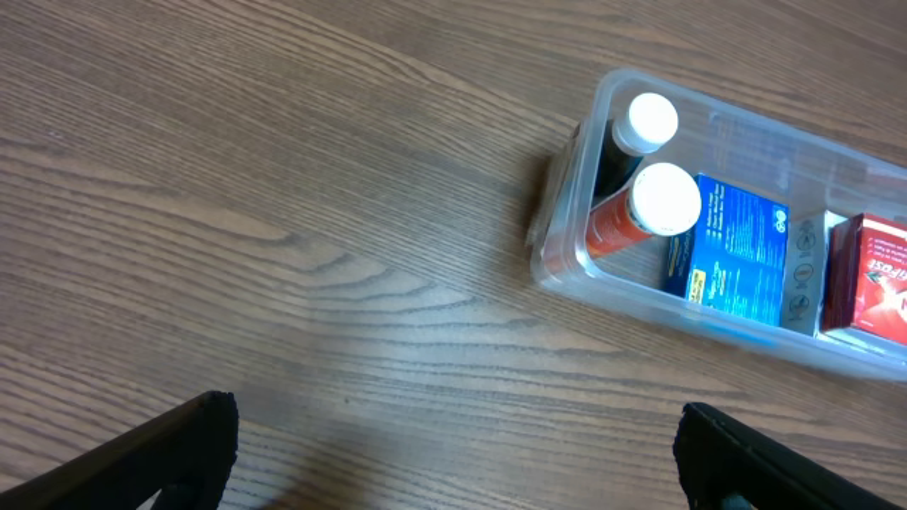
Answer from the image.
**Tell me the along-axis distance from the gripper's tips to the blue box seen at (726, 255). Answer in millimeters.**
About 230 millimeters

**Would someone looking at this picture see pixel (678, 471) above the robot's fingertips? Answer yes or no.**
No

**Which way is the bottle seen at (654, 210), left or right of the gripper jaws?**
Right

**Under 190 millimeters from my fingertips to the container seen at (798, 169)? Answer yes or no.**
No

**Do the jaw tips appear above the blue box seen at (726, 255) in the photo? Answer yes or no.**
No

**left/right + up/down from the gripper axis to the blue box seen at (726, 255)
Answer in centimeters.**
Right 19.7 centimeters; down 7.4 centimeters

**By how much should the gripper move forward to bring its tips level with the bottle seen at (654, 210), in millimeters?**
About 124 millimeters

